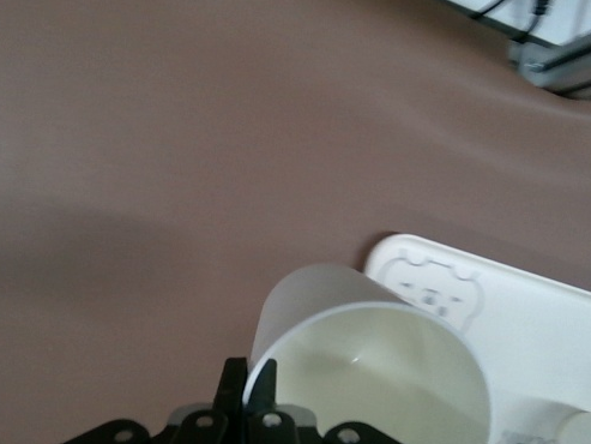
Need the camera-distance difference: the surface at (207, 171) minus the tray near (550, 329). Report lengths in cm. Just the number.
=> -6.8
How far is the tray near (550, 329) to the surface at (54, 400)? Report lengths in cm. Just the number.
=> 44.9
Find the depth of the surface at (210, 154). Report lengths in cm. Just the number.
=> 38.4
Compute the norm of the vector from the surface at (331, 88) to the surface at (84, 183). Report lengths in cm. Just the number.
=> 22.0
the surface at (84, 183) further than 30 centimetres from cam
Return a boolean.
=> True
